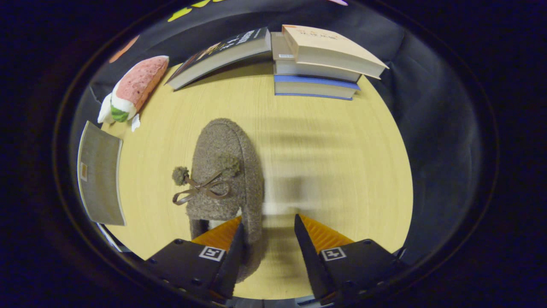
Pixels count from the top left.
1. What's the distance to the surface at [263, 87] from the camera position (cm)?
23.4 centimeters
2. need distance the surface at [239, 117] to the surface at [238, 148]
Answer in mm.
95 millimeters
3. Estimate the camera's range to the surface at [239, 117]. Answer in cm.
20.9 centimeters
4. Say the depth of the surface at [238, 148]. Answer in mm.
140 millimeters
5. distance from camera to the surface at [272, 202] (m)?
0.165 meters
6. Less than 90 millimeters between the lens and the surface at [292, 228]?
no
